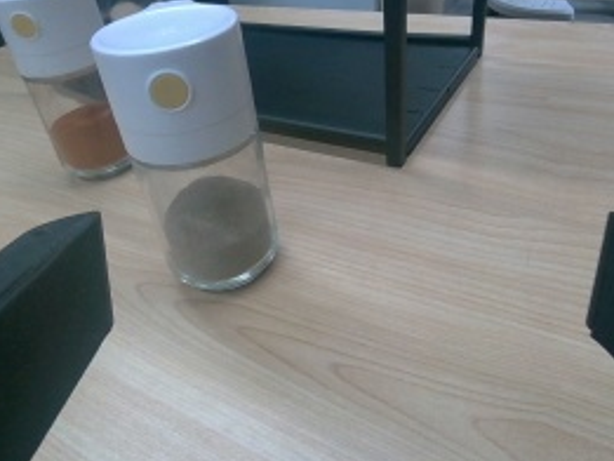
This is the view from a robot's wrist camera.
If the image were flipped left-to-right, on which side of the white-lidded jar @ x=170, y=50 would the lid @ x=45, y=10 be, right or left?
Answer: right
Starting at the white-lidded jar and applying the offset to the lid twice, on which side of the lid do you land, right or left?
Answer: left
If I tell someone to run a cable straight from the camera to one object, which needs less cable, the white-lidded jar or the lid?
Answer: the white-lidded jar
